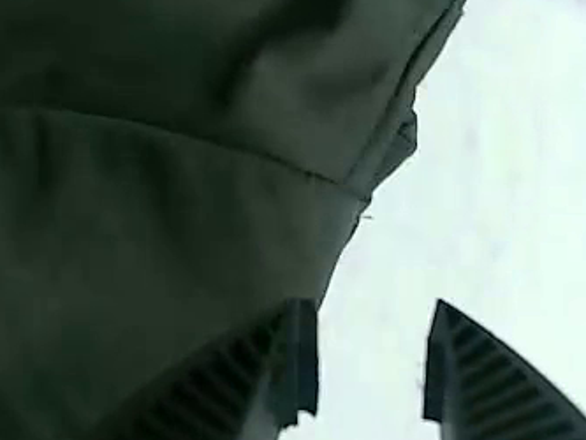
[request] Quick sanity check: point (363, 293) more than 10 centimeters out from the camera? (yes/no)
[reply] yes
[request] Checking: how far is point (351, 344) from my camera right now? Reply in plain English.
[reply] The camera is separated from point (351, 344) by 20.0 centimeters.
[request] What's the depth of point (490, 351) in this frame? Reply in plain English.
[reply] The camera is separated from point (490, 351) by 11.5 centimeters.
[request] Point (161, 405) closer than point (7, 261)? (yes/no)
[reply] yes
[request] distance from point (161, 405) to point (351, 344)? Reply in plain English.
[reply] The 3D distance between point (161, 405) and point (351, 344) comes to 10.0 centimeters.
